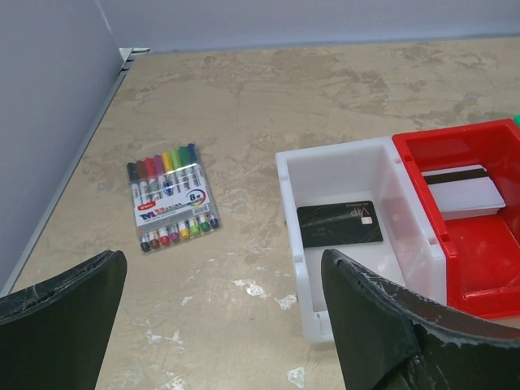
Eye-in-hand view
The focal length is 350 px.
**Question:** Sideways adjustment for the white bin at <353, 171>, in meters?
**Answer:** right: 0.130

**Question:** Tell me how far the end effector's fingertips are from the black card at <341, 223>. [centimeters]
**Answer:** 27.0

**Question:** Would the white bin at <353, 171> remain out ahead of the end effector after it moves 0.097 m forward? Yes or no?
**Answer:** Yes.

